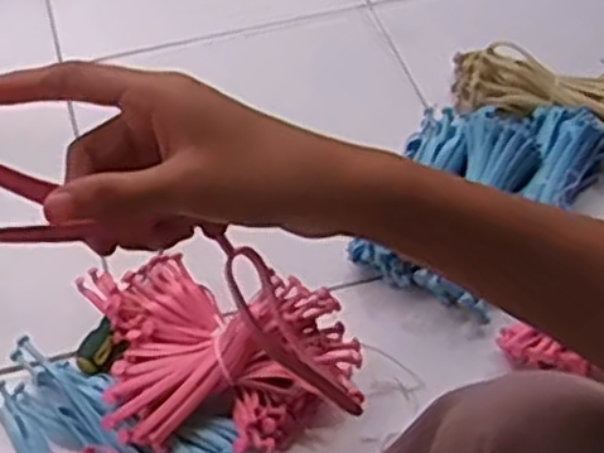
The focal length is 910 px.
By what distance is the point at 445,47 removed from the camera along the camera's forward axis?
42.94 inches

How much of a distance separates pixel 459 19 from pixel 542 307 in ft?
2.763

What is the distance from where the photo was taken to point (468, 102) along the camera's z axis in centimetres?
102.4

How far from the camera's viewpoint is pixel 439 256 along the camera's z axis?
1.157 ft

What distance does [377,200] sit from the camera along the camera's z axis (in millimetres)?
331

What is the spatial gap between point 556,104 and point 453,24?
0.225 m

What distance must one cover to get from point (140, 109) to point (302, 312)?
1.545 ft

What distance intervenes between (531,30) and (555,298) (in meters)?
0.867

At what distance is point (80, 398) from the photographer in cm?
79.5

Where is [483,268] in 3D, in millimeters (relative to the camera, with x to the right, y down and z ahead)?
(68, 16, 350)

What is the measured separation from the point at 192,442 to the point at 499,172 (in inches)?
15.67

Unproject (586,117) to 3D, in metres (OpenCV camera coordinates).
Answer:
(0.283, -0.109, 0.935)

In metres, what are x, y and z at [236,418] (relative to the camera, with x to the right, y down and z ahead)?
(-0.057, 0.164, 0.777)

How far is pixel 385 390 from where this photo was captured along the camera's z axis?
2.712 feet

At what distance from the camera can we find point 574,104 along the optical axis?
38.42 inches

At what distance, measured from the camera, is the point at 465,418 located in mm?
426

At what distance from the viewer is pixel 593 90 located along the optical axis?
3.206 ft

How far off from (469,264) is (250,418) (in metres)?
0.457
